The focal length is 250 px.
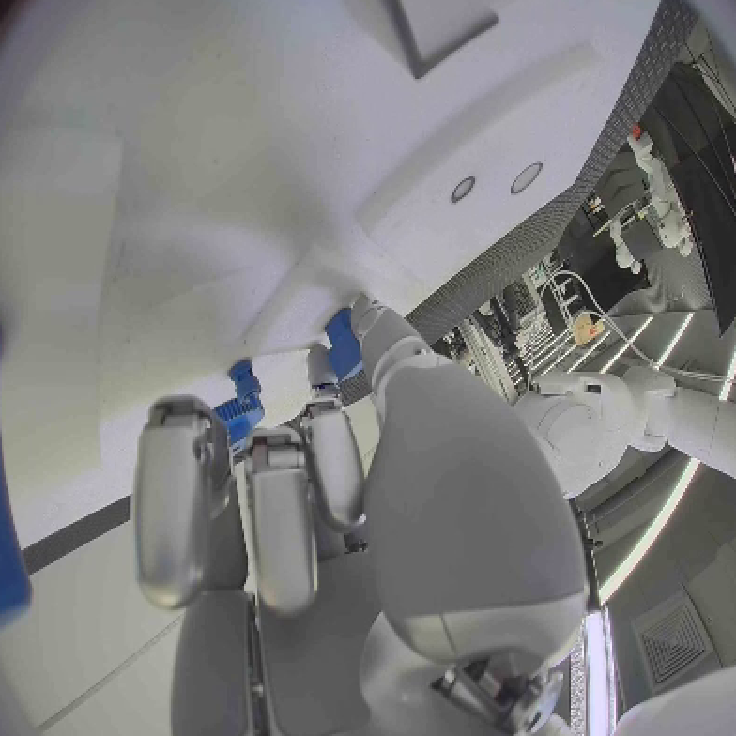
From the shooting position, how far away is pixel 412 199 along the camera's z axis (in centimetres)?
9.2

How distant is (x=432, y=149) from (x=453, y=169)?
0.016 m

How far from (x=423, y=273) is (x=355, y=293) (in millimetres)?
55

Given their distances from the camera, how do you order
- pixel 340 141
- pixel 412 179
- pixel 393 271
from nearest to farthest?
pixel 340 141
pixel 412 179
pixel 393 271

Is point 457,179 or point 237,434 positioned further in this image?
point 237,434

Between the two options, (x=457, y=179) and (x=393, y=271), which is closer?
(x=457, y=179)

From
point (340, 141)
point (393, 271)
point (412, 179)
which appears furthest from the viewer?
point (393, 271)

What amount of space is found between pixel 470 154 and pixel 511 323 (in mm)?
700

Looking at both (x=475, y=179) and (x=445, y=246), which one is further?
(x=445, y=246)

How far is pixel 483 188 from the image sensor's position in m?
0.107

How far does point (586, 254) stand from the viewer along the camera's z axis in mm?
2153

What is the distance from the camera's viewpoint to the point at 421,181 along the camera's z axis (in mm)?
85

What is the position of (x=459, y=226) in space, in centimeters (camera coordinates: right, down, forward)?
(5.0, -6.6, 13.2)

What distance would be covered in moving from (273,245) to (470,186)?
0.288ft

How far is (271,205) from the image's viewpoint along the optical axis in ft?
0.215

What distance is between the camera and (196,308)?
0.076 meters

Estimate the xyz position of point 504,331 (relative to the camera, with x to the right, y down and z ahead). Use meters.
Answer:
(0.409, -0.096, 0.701)

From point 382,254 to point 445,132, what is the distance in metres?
0.056

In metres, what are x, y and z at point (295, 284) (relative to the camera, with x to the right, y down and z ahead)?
(-0.030, -0.028, 0.102)

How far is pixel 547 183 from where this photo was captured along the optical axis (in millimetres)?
133

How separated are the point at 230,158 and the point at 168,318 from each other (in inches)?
1.87

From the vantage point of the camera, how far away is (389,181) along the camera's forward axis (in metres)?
0.082

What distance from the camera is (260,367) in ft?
0.470
